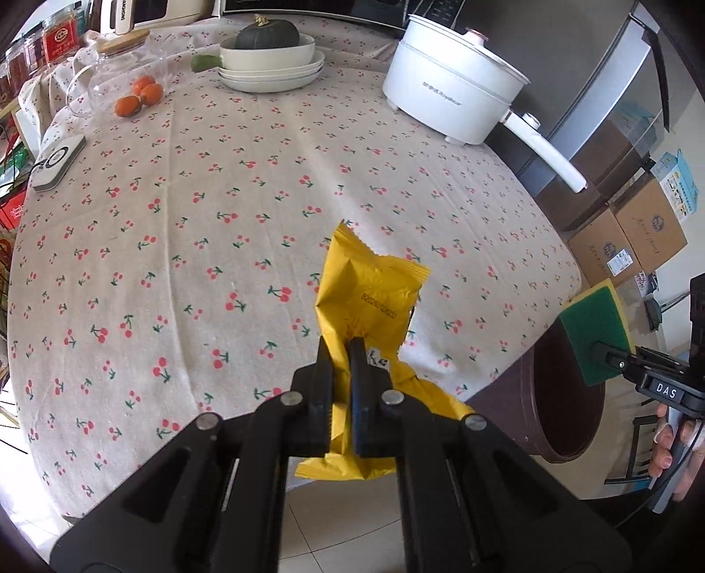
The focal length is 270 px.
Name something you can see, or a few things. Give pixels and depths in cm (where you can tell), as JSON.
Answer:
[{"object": "crumpled yellow snack wrapper", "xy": [370, 295], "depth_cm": 11.5}, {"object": "dark squash", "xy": [269, 39]}, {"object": "cherry-print tablecloth", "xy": [198, 229], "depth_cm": 20.5}, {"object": "glass jar", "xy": [123, 71]}, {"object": "white electric pot", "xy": [454, 97], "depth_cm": 31.0}]

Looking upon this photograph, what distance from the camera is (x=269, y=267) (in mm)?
207

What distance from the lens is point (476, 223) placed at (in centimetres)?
28.7

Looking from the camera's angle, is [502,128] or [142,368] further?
[502,128]

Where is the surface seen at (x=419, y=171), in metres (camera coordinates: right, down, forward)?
(0.097, -0.132, 0.308)

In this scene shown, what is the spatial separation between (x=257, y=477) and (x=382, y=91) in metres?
0.566

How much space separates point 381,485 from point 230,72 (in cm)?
73.0

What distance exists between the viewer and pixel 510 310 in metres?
0.232

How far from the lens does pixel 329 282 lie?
113 millimetres

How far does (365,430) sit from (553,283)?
14.02 inches

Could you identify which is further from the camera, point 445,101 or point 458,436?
point 445,101

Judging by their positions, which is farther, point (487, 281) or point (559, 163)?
point (559, 163)

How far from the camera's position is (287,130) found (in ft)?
0.972

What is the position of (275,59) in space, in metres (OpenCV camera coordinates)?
(-0.089, -0.299, 0.274)

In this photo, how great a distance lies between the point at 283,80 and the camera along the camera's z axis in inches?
11.88

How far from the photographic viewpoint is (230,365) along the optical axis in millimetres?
165

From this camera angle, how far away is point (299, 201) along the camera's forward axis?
0.807 feet

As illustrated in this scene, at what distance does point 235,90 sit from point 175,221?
0.260 m
